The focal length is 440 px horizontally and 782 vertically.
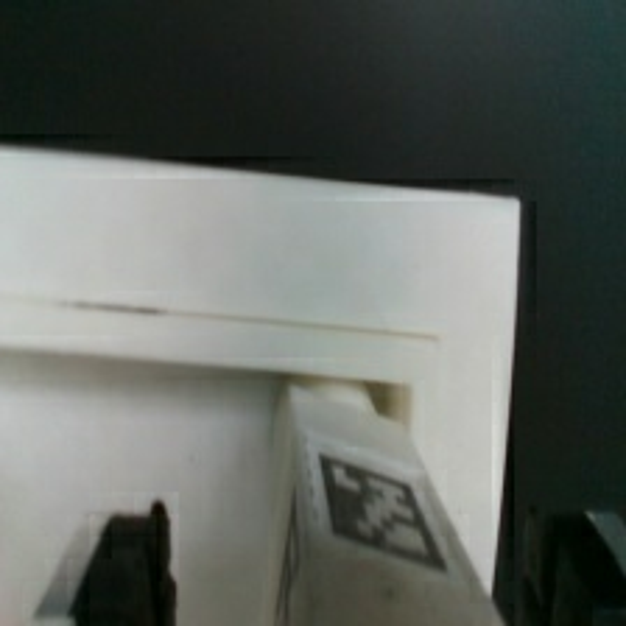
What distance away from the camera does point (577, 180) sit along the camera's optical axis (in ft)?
0.467

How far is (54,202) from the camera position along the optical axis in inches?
4.03

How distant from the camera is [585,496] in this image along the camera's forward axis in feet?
0.499

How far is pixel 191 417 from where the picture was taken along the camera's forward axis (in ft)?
0.439

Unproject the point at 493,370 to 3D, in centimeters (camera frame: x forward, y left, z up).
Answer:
(11.4, -4.5, -0.9)

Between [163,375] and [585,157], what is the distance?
0.452ft

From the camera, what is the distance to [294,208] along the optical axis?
0.349ft

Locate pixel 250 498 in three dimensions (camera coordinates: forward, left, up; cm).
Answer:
(13.8, 2.1, -3.3)

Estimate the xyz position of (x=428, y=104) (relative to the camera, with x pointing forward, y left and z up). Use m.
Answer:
(0.136, -0.034, 0.035)

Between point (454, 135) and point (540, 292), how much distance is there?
0.135 ft

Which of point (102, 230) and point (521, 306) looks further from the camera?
point (521, 306)

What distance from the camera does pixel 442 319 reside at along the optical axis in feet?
0.368

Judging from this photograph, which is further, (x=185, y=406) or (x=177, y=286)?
(x=185, y=406)

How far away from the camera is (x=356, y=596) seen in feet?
0.211

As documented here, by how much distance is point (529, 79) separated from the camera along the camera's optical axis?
5.44 inches

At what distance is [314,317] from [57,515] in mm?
88

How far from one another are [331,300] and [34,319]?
70mm

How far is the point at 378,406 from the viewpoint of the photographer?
4.66 inches

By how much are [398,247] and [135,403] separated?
8.2cm

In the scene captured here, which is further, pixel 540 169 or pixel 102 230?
pixel 540 169

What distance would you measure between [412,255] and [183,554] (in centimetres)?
8.7
